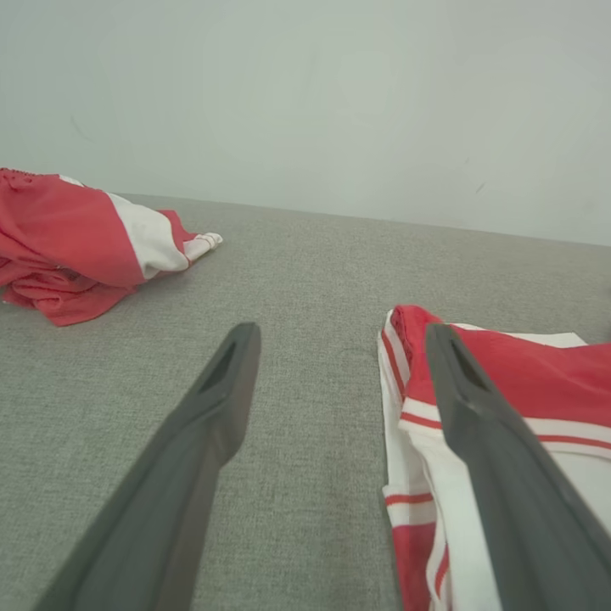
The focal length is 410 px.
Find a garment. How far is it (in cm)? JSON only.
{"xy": [27, 232], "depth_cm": 23.2}
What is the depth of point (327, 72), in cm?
52.5
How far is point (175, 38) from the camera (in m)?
0.502
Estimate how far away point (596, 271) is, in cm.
38.5
